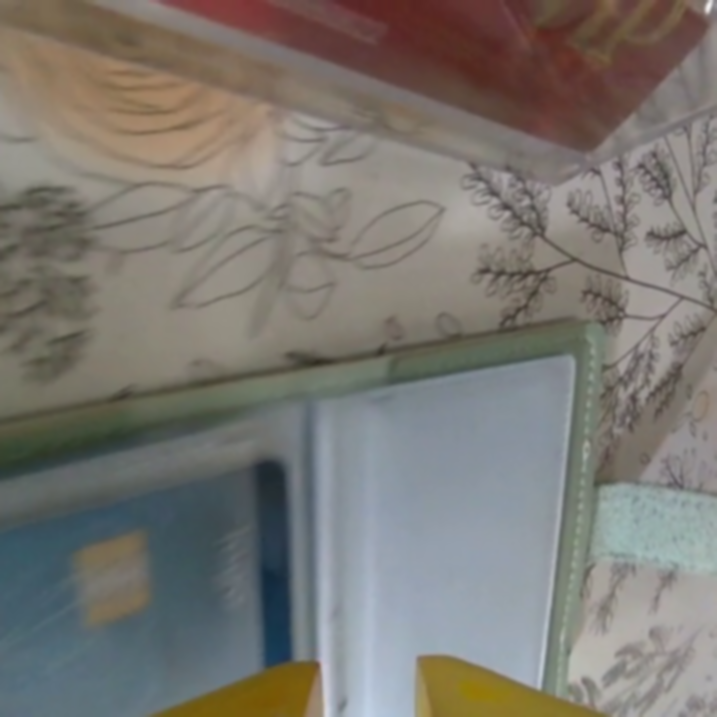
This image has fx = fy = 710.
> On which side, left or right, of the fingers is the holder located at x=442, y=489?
Right
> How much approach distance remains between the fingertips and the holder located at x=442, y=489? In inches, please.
1.6 inches
